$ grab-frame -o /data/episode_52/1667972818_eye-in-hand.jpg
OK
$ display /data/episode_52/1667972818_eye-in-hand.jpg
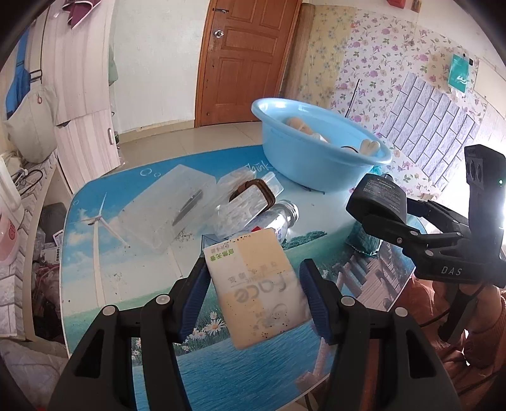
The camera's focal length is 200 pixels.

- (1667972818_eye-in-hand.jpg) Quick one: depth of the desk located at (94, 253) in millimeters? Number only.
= 156
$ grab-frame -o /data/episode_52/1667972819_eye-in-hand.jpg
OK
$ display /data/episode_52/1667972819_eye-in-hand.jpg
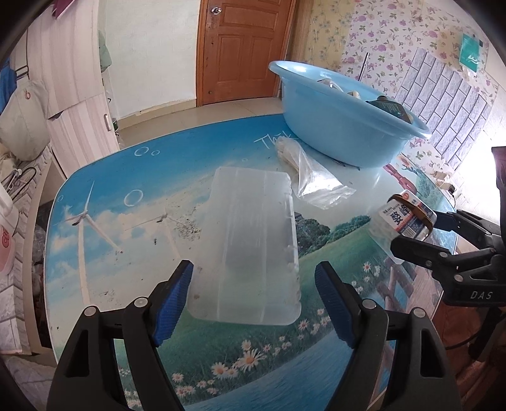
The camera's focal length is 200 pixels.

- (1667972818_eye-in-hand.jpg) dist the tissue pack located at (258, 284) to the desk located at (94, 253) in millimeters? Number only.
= 187
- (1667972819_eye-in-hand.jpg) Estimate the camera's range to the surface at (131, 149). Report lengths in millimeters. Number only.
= 205
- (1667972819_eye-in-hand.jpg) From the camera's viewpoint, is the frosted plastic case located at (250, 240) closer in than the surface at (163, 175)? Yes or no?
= yes
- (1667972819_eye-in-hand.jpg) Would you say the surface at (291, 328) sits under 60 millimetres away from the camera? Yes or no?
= no
